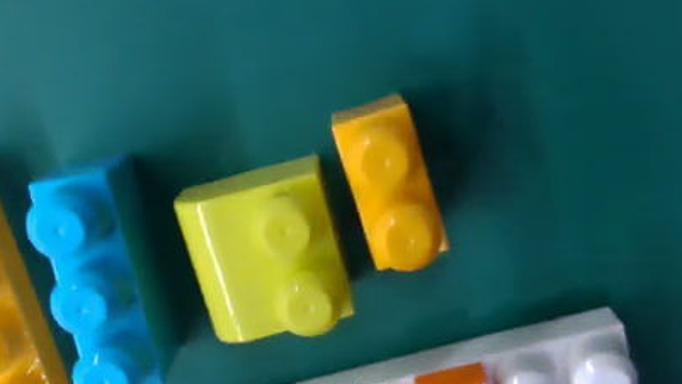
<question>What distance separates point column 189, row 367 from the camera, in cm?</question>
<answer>36.9 centimeters</answer>
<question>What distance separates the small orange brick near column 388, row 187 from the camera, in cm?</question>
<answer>29.7 centimeters</answer>
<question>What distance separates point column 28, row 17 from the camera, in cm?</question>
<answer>33.4 centimeters</answer>
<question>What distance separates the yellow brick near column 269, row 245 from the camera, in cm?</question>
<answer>30.3 centimeters</answer>
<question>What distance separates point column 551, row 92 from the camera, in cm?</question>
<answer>34.0 centimeters</answer>
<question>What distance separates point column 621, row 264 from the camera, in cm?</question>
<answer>35.7 centimeters</answer>
